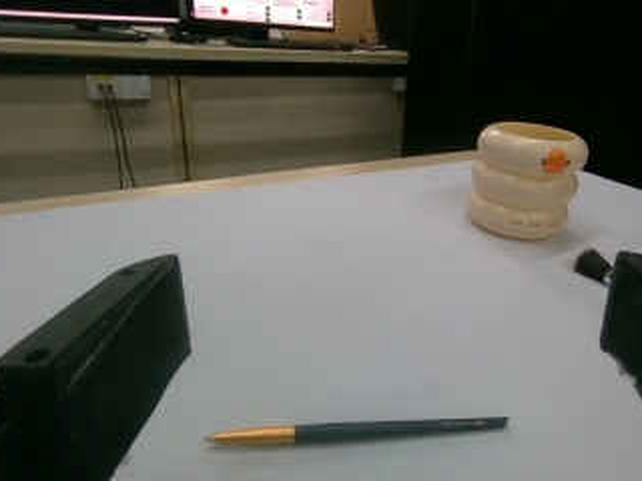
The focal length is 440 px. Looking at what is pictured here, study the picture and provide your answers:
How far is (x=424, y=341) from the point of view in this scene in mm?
276

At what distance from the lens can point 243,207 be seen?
1.519 feet

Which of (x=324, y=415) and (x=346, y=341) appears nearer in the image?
(x=324, y=415)

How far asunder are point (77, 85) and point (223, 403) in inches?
54.15

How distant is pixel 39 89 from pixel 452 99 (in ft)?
4.20

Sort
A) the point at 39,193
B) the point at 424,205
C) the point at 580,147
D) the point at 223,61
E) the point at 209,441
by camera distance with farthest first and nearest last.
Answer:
the point at 39,193 → the point at 223,61 → the point at 424,205 → the point at 580,147 → the point at 209,441

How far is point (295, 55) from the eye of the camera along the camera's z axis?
49.04 inches

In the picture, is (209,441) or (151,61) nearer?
(209,441)

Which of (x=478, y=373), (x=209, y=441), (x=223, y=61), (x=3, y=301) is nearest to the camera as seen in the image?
(x=209, y=441)

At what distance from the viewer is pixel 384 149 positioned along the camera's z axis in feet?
6.57

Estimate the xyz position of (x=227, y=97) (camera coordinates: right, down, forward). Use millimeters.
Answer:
(-326, -506, 1560)

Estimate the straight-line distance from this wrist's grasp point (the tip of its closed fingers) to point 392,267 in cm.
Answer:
25.3

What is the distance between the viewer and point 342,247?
0.39 metres

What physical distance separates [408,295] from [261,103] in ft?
4.74

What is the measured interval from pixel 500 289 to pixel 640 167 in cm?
105.9

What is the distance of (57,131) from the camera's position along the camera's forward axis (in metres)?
1.33

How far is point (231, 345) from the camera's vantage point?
0.883 feet

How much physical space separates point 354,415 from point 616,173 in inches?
49.71

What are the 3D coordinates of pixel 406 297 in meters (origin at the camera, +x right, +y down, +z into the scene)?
(0.064, 0.043, 0.321)

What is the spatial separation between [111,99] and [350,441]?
1.43 m

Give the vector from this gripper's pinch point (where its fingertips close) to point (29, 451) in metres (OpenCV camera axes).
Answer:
(-0.056, 0.020, -0.053)

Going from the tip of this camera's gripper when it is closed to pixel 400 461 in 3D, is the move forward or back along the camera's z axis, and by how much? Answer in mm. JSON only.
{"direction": "forward", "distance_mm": 87}

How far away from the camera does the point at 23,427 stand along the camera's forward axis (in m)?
0.06

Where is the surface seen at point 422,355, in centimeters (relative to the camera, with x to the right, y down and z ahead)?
(6.3, 7.1, 26.5)

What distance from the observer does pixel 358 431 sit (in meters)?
0.21

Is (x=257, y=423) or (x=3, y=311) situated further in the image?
(x=3, y=311)

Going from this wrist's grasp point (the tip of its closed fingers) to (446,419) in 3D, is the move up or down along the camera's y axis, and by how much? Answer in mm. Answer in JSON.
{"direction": "down", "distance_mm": 84}
